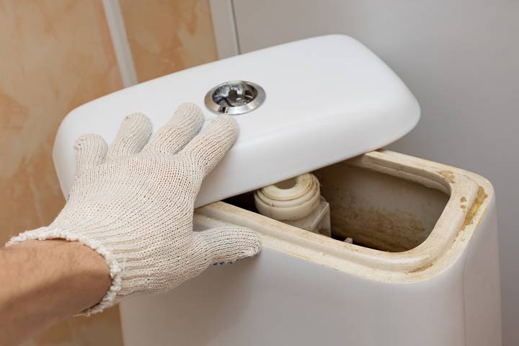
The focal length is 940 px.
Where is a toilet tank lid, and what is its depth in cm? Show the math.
Pixel: (283, 127)
Edge pixels: (55, 138), (413, 98)
Apparent size = √((413 - 55)² + (138 - 98)²) = 360 px
Real size ≈ 33.2 cm
Depth = focal length × real size / apparent size = 940 × 33.2 / 360 = 86.7 cm
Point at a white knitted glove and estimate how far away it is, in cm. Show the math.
Pixel: (148, 203)
Edge pixels: (83, 313), (219, 117)
Apparent size = √((219 - 83)² + (313 - 117)²) = 239 px
Real size ≈ 19.5 cm
Depth = focal length × real size / apparent size = 940 × 19.5 / 239 = 76.7 cm
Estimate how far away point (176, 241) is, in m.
0.743
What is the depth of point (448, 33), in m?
0.931
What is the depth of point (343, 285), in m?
0.757
